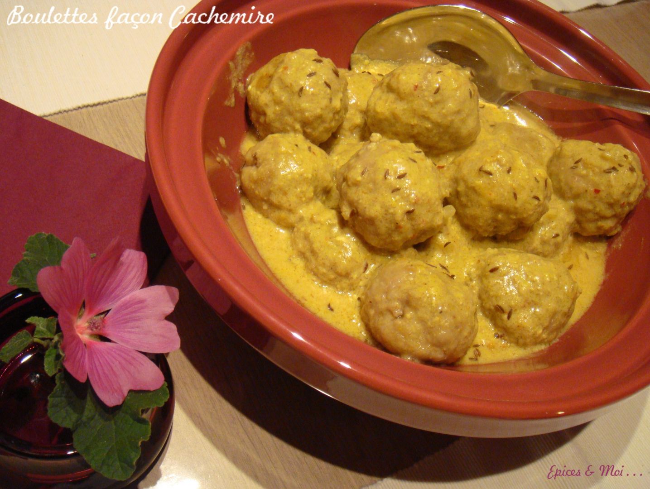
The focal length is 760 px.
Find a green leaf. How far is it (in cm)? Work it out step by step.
Location: (104, 425)
Opposite edges: (49, 402), (142, 441)
Span in pixels = √((142 - 49)² + (441 - 402)²) = 101 px
Actual span ≈ 3.7 cm
Distance from the camera = focal length · actual span / span in pixels = 760 · 3.7 / 101 = 27.8 cm
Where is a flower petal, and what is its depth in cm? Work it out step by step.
Location: (119, 371)
Opposite edges: (88, 362), (162, 384)
Span in pixels = √((162 - 88)² + (384 - 362)²) = 77 px
Actual span ≈ 2.8 cm
Distance from the camera = focal length · actual span / span in pixels = 760 · 2.8 / 77 = 27.6 cm
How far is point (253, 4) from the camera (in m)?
0.423
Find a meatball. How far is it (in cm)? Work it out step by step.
Location: (419, 312)
Opposite edges: (368, 284), (472, 340)
Span in pixels = √((472 - 368)² + (340 - 284)²) = 118 px
Actual span ≈ 5.4 cm
Distance from the camera = focal length · actual span / span in pixels = 760 · 5.4 / 118 = 34.8 cm
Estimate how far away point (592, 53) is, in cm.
46.6
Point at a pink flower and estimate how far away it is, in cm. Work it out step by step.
Location: (119, 323)
Opposite edges: (75, 237), (139, 390)
Span in pixels = √((139 - 75)² + (390 - 237)²) = 166 px
Actual span ≈ 6.0 cm
Distance from the camera = focal length · actual span / span in pixels = 760 · 6.0 / 166 = 27.5 cm
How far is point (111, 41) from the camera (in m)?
0.498
